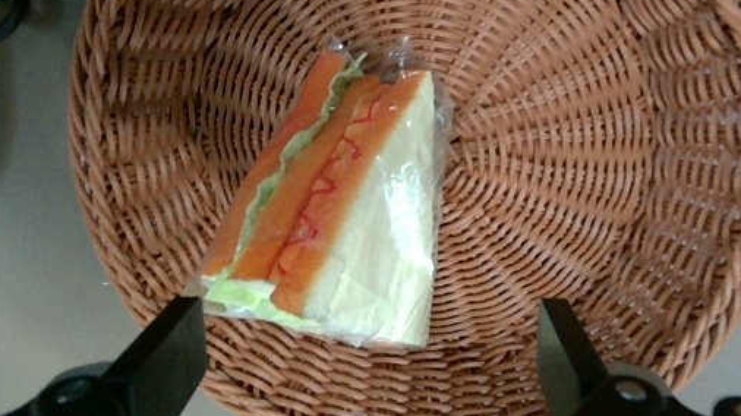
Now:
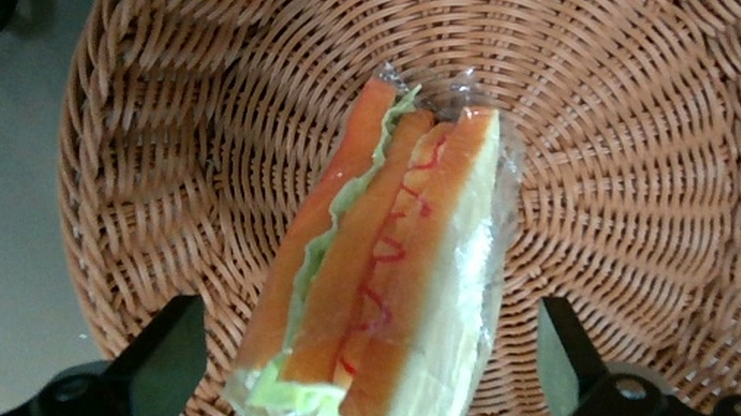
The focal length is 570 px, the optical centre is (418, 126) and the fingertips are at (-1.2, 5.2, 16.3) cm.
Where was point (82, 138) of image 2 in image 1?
[87, 110]
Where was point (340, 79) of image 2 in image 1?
[301, 52]
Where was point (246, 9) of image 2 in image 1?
out of view
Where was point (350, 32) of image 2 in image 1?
[308, 11]
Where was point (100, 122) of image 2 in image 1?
[100, 96]
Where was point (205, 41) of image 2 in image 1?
[185, 25]
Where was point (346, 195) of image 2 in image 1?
[294, 145]
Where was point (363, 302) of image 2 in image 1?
[299, 224]
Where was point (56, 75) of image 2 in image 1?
[66, 60]
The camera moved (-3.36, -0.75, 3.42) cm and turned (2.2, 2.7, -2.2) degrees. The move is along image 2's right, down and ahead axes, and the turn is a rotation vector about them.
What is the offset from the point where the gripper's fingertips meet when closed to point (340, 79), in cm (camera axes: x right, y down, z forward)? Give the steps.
Match in image 1: (301, 52)
Lens distortion: small
Corrected for the turn = (301, 52) rotated by (-2.2, -2.7, 2.2) degrees = (276, 69)
Disparity in x = 276 - 340 = -64 px
Pixels from centre = 276 - 418 = -142 px
Depth = (focal length * move right - pixels from centre * move ahead) / disparity = (570 * (-3.36) - (-142) * 3.42) / (-64) = (-1915.2 - (-485.64)) / (-64) = -1429.56 / (-64) = 22.3 cm
Right of the camera = (x - centre x) * depth / focal length = (340 - 418) * 22.3 / 570 = -3.1 cm
Down from the camera = (y - centre y) * depth / focal length = (79 - 126) * 22.3 / 570 = -1.8 cm
Offset = (right, down, depth) - fingertips = (-3.1, -1.8, 22.3) - (-1.2, 5.2, 16.3) = (-1.9, -7.0, 6.0) cm
Would closing now pinch that exact spot? no
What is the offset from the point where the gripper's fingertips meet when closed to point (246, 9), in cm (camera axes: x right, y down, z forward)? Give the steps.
Match in image 1: out of view, so can't triangulate
Estimated depth ≈ 21.9 cm
Right of the camera = (x - centre x) * depth / focal length = (246 - 418) * 21.9 / 570 = -6.6 cm
Down from the camera = (y - centre y) * depth / focal length = (9 - 126) * 21.9 / 570 = -4.5 cm
Offset = (right, down, depth) - fingertips = (-6.6, -4.5, 21.9) - (-1.2, 5.2, 16.3) = (-5.4, -9.7, 5.6) cm
Would closing now pinch that exact spot? no
